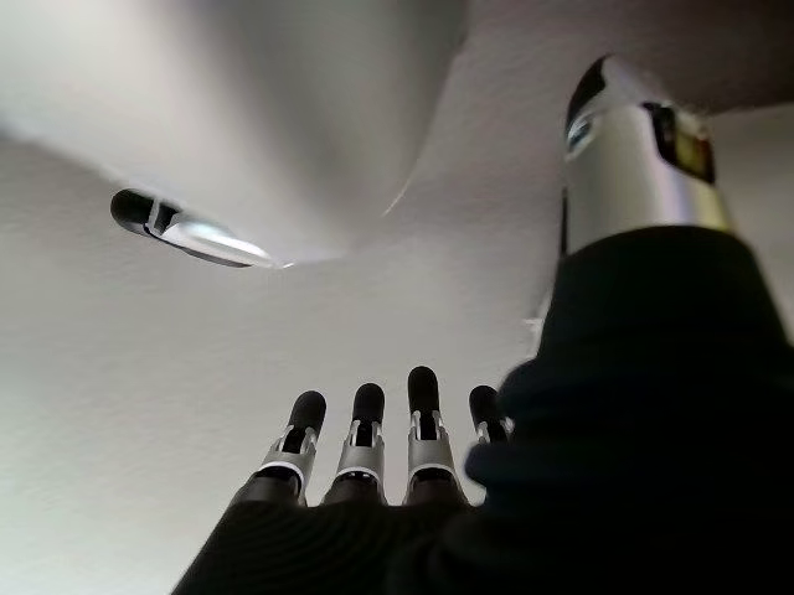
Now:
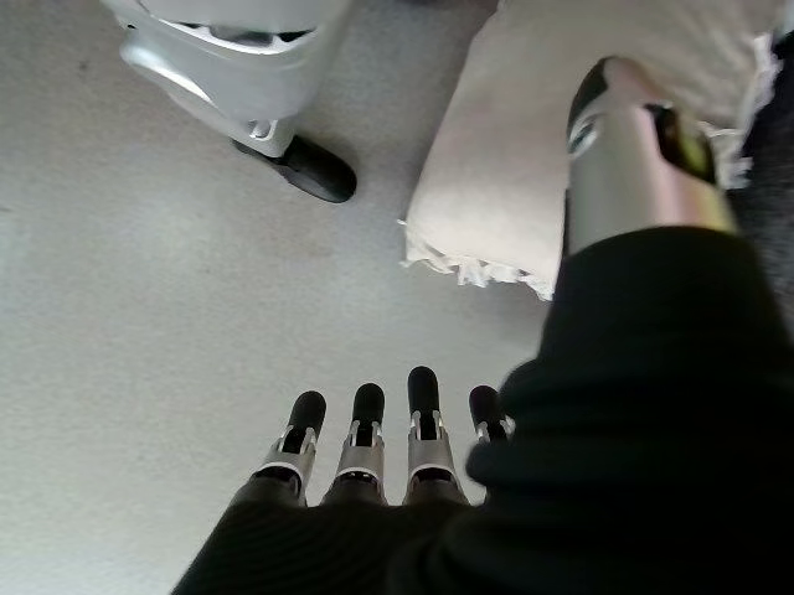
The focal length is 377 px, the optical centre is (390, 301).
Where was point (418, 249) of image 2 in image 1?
hidden
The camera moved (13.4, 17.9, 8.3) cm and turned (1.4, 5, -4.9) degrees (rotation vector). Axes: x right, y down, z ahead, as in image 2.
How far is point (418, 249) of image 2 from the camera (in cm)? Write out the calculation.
Same point in image 1: hidden, so can't triangulate
Depth ≈ 48.1 cm
